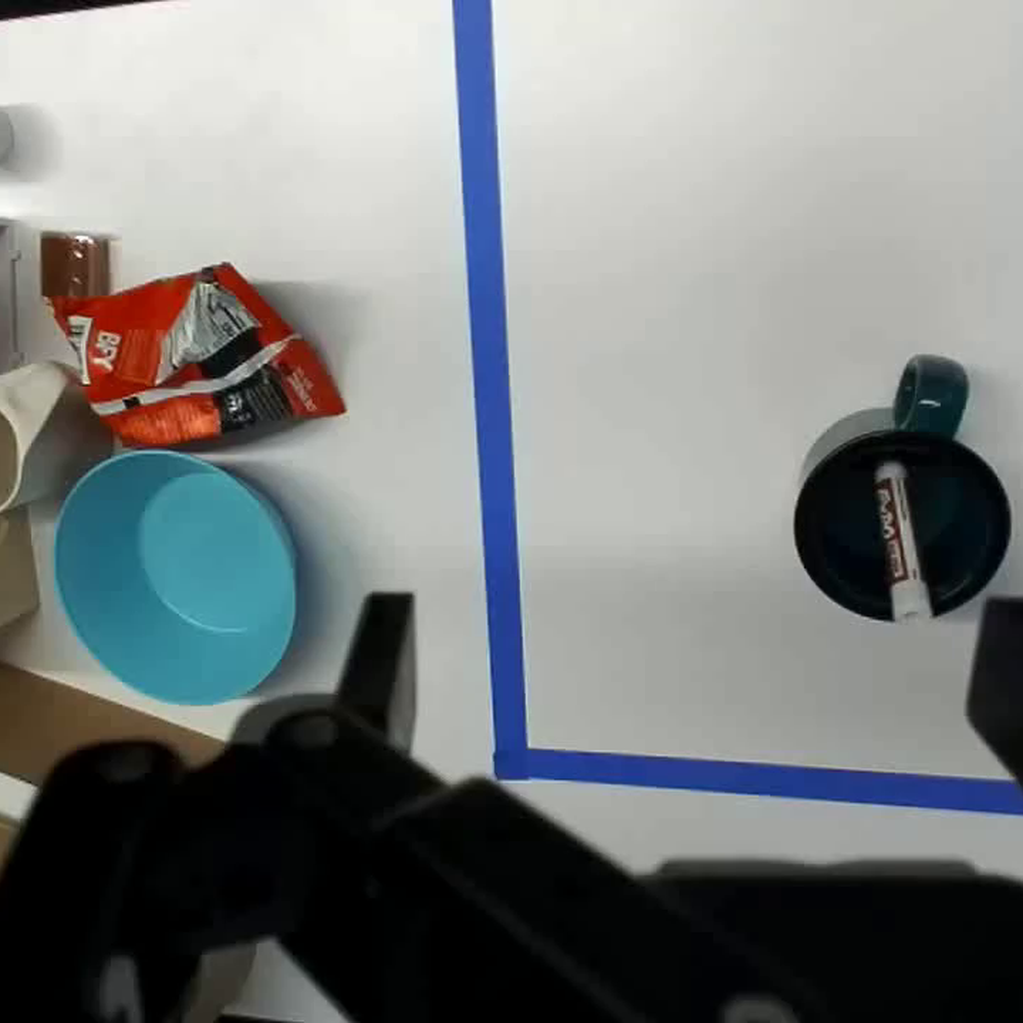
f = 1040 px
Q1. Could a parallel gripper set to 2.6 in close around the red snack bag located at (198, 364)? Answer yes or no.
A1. no

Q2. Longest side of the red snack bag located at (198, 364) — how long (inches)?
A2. 5.7 in

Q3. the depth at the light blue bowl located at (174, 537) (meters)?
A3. 0.752 m

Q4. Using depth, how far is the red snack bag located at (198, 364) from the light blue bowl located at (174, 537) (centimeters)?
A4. 16.2 cm

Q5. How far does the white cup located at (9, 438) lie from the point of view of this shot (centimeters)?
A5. 71.2 cm

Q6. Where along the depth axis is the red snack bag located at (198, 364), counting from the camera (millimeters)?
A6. 643 mm

